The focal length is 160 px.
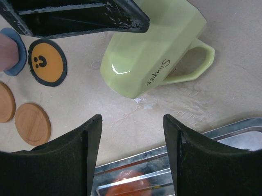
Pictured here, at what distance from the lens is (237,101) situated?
20.2cm

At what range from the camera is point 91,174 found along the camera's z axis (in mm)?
111

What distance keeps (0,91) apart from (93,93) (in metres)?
0.22

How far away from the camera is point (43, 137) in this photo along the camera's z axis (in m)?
0.32

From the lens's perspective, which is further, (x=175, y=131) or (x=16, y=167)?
(x=175, y=131)

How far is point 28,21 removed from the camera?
0.315ft

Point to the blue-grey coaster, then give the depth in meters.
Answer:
[22,56], 0.301 meters

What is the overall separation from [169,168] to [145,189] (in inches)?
2.38

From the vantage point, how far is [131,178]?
0.890ft

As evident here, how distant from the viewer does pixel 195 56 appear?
0.683 feet

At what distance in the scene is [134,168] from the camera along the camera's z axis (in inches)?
10.47

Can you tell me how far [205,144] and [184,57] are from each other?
0.525 ft

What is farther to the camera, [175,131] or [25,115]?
[25,115]

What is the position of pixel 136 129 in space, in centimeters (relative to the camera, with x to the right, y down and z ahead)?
(0.4, 4.6, 25.4)

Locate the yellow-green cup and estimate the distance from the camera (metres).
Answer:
[143,53], 0.152 metres

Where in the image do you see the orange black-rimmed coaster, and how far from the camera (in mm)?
(47, 62), 286 mm

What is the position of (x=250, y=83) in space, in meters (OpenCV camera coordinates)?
(0.143, -0.020, 0.194)

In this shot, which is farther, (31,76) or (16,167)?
(31,76)

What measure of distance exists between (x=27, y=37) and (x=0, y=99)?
0.495 ft

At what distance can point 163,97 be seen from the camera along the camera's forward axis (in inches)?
9.11
